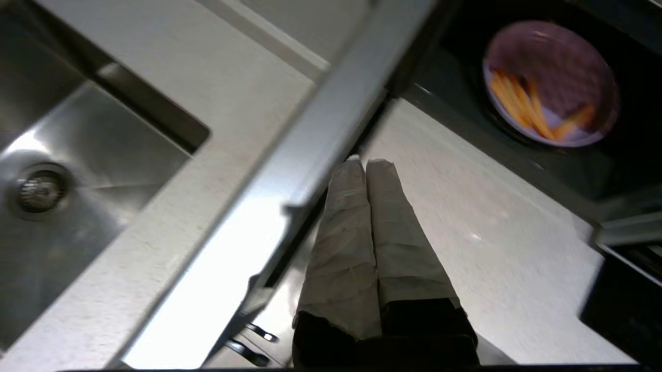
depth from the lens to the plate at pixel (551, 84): 483 mm
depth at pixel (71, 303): 411 mm
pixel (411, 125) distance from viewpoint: 519 mm
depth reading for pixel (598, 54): 480 mm
